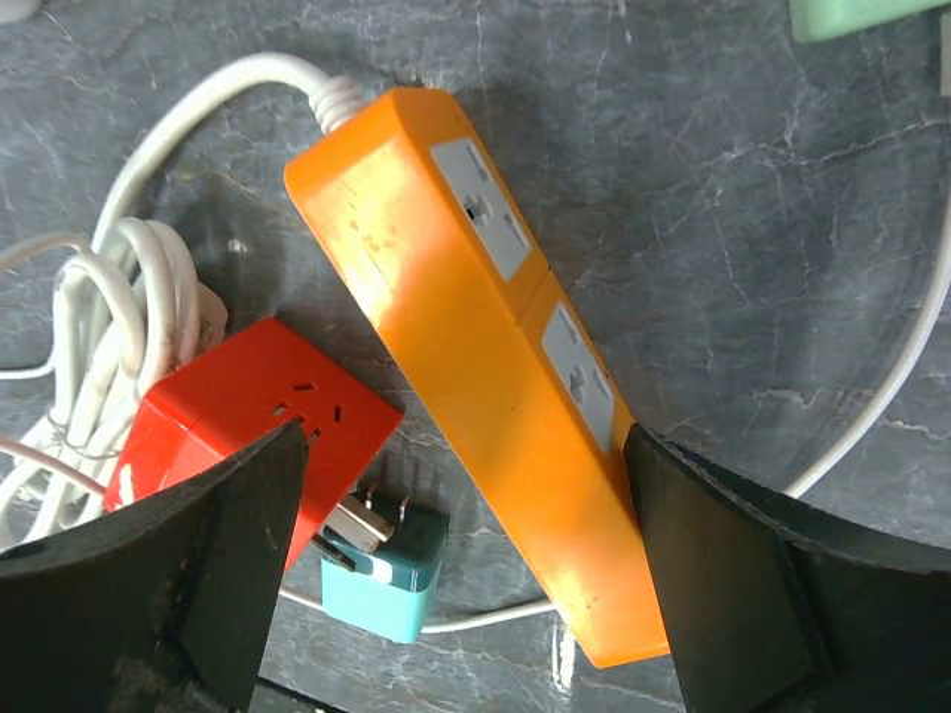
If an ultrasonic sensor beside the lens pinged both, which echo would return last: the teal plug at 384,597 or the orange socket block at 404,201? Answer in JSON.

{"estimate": "the teal plug"}

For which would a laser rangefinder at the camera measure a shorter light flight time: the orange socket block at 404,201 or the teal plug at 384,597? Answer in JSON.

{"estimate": "the orange socket block"}

